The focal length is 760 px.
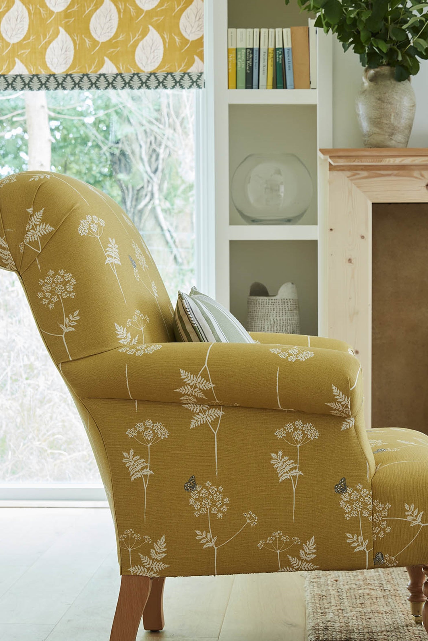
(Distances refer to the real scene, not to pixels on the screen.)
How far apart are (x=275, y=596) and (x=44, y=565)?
0.74 metres

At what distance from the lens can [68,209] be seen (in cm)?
155

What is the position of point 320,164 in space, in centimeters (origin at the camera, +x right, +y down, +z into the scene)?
(40, -59, 287)

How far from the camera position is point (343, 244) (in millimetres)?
2739

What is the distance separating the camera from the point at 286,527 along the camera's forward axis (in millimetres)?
1493

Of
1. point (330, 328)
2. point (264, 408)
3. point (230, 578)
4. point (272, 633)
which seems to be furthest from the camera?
point (330, 328)

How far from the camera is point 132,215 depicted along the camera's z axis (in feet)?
10.3

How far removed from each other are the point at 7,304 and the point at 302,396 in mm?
2055

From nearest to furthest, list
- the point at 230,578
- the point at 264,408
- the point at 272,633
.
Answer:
the point at 264,408, the point at 272,633, the point at 230,578

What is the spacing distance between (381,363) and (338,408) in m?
1.70

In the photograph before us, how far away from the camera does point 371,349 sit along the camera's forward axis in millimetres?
3029

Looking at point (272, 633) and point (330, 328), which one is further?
point (330, 328)

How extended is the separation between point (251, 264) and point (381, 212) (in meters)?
0.57

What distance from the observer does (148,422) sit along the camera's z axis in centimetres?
151

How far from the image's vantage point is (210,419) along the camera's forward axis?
58.7 inches

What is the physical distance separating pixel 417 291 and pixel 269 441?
1.74 metres

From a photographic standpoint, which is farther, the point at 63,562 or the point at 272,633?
the point at 63,562

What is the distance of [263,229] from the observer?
2.94m

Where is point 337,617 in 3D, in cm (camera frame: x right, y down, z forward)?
(31, 75, 192)

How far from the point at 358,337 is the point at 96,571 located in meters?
1.20

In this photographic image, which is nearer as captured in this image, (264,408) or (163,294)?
(264,408)

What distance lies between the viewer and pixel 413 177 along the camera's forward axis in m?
2.70

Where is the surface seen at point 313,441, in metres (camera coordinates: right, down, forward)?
(0.19, 0.24, 1.48)
